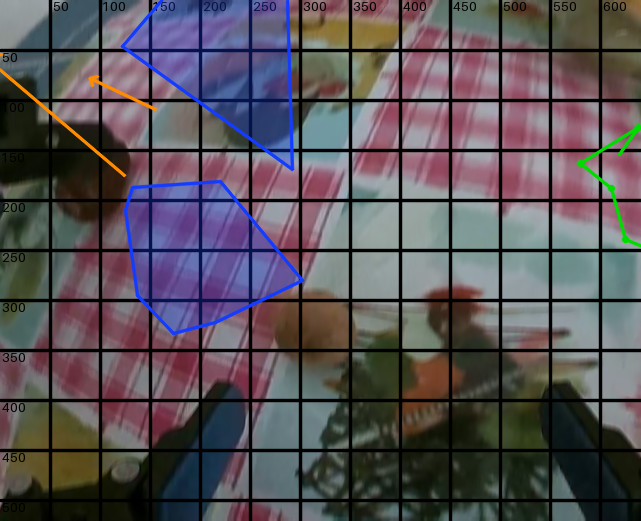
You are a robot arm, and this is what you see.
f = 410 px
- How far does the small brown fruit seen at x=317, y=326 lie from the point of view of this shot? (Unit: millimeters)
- 118 millimeters.
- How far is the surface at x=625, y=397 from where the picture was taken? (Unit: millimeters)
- 101 millimeters.
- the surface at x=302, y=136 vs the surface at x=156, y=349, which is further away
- The surface at x=302, y=136.
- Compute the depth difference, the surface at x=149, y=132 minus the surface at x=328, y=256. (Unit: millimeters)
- 54 millimeters.
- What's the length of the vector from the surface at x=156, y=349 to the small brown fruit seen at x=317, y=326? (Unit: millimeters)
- 70 millimeters.
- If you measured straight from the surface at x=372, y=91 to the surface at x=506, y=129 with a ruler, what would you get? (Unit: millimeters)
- 64 millimeters.
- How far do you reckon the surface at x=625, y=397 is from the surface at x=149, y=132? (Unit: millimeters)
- 244 millimeters.
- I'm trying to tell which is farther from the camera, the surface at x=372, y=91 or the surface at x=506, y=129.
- The surface at x=372, y=91.
